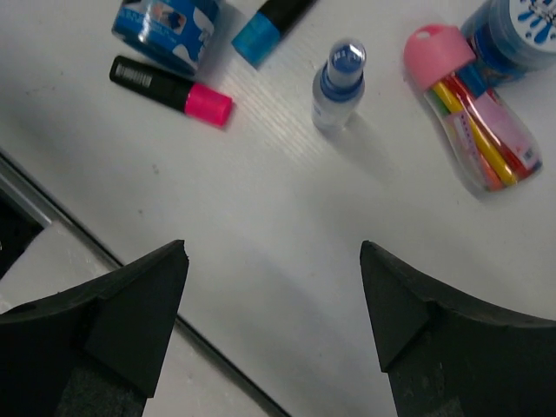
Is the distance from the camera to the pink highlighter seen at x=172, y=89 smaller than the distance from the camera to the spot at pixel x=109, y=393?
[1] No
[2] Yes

1

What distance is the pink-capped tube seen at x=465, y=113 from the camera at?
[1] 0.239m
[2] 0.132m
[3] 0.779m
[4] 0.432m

1

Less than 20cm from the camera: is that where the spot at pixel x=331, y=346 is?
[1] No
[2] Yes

1

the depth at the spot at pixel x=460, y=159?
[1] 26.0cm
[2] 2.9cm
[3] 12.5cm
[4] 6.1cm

1

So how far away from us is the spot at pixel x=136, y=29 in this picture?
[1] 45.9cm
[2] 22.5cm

2

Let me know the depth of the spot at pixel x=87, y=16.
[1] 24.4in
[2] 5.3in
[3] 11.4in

3

